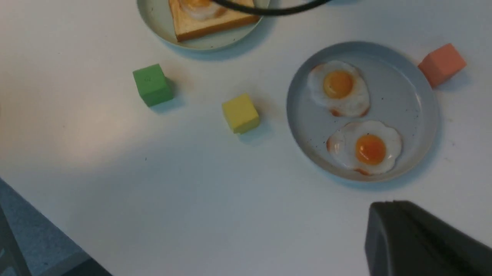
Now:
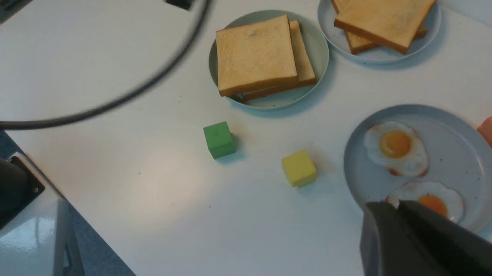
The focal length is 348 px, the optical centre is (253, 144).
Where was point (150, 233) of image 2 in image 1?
[81, 190]
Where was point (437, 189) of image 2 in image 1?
[378, 128]
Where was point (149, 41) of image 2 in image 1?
out of view
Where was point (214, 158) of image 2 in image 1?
[148, 106]
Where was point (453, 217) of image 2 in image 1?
[391, 155]
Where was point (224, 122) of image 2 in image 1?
[157, 65]
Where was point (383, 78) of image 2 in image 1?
[327, 14]
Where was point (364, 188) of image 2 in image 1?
[307, 131]
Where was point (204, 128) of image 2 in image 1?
[134, 73]
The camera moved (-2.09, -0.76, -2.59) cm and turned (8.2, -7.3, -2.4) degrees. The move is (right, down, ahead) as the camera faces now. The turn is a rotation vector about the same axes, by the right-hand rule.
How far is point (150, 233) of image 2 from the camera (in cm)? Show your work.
In image 1: (81, 190)
Lens distortion: small
Corrected for the turn = (81, 190) rotated by (-8.2, 7.3, 2.4) degrees = (127, 232)
Parallax in x = 127 - 150 = -23 px
Pixels from centre = 127 - 253 = -126 px
Depth = (focal length · move right - pixels from centre · move ahead) / parallax = (348 · (-2.09) - (-126) · (-2.59)) / (-23) = (-727.32 - 326.34) / (-23) = -1053.66 / (-23) = 45.8 cm
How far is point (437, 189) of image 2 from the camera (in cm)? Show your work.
In image 1: (378, 128)
Lens distortion: small
Corrected for the turn = (378, 128) rotated by (-8.2, 7.3, 2.4) degrees = (431, 185)
Parallax in x = 431 - 437 = -6 px, too small to triangulate
Estimated depth ≈ 43.8 cm
